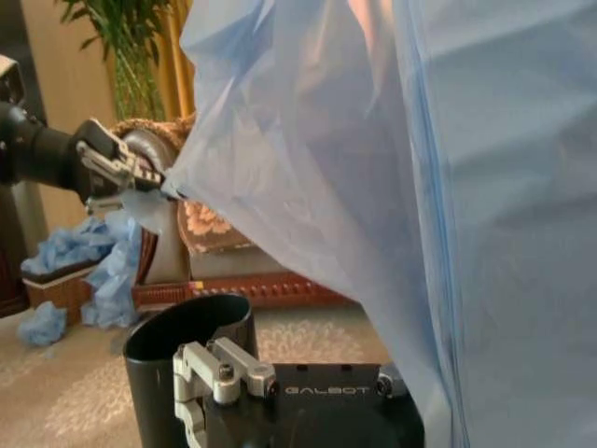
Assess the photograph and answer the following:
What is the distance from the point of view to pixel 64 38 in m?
2.11

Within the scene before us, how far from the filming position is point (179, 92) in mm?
2620

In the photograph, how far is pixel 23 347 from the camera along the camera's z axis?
128.5 cm

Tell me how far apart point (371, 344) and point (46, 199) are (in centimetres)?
231.1

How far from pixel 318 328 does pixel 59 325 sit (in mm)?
1132

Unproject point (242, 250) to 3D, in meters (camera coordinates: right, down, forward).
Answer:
(-0.196, 0.053, 1.016)

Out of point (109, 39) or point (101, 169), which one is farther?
point (109, 39)

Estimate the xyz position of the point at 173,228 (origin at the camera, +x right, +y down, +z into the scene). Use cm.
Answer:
(-46.1, -0.4, 109.4)

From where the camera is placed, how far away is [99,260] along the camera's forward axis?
1.52m

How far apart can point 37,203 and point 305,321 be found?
2051 mm

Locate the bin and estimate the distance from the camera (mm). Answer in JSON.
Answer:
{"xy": [187, 327], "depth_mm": 634}

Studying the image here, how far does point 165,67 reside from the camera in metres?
2.56

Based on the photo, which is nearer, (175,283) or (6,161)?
(6,161)

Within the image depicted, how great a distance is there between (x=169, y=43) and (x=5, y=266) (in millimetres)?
1645

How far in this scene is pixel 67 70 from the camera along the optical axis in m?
2.15

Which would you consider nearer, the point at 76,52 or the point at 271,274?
the point at 271,274

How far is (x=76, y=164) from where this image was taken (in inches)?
13.19

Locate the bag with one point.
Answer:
(373, 187)

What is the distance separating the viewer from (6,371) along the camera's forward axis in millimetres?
1120
